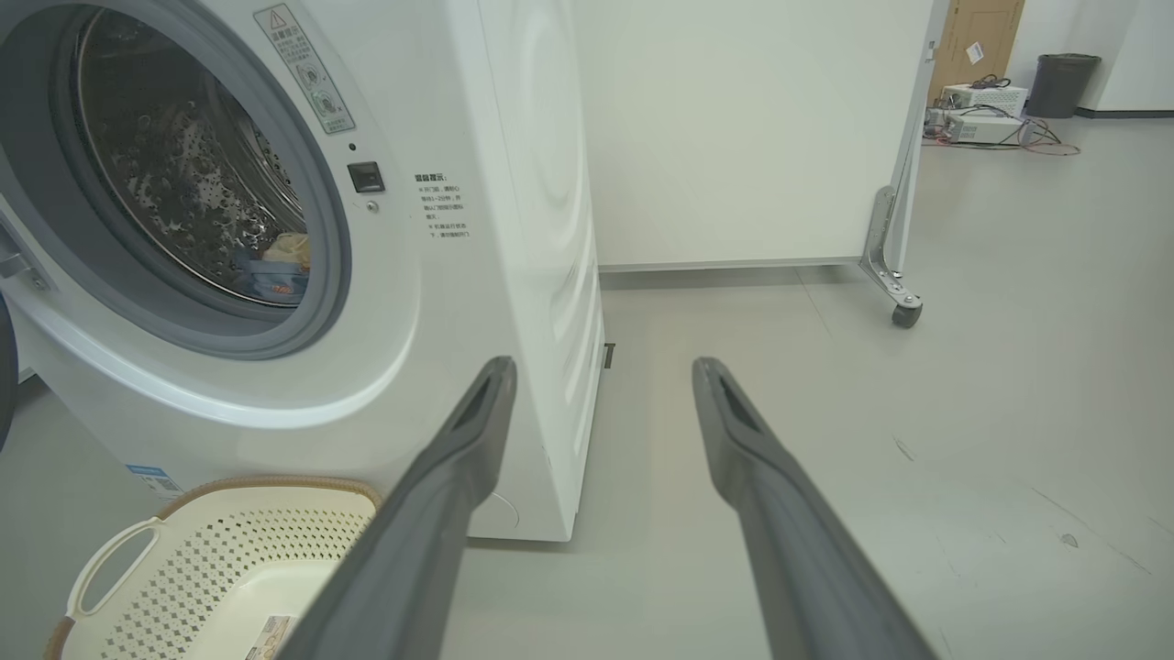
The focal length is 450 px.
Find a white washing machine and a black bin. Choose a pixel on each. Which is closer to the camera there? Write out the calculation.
White washing machine: at (364, 159), depth ≈ 32.0 cm
Black bin: at (1061, 70), depth ≈ 187.4 cm
Depths: 32.0 < 187.4
Closer to the camera: white washing machine
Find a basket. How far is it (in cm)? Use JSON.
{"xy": [250, 542], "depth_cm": 56.4}
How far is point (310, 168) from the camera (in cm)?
32.6
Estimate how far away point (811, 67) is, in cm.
78.2
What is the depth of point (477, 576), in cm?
56.4
